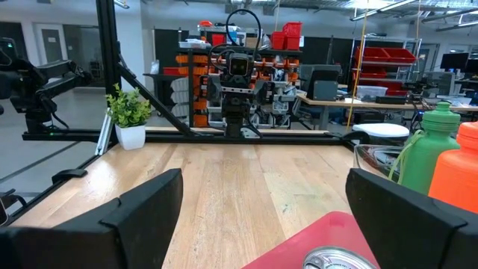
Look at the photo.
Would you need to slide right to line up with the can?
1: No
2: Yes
2

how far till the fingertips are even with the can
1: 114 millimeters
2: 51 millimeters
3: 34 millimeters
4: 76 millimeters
1

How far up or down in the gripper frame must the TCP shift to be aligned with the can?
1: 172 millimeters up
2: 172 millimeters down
2

